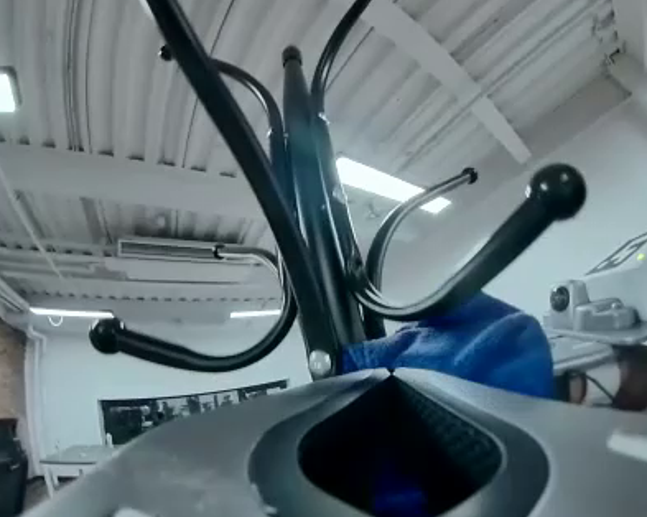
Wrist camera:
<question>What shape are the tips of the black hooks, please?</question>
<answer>Round, like balls.</answer>
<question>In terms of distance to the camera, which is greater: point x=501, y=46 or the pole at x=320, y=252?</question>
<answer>point x=501, y=46</answer>
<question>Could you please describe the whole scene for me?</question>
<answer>The view looks up at a black coat stand with curved, ball-tipped hooks, with a blue cloth behind its lower part. Around it is a bright room with white walls, a ribbed ceiling and long light fixtures. A grey part with a dark opening fills the bottom of the view.</answer>
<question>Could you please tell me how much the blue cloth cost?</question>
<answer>Sorry, the photo can't show its price.</answer>
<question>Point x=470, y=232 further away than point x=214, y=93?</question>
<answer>yes</answer>
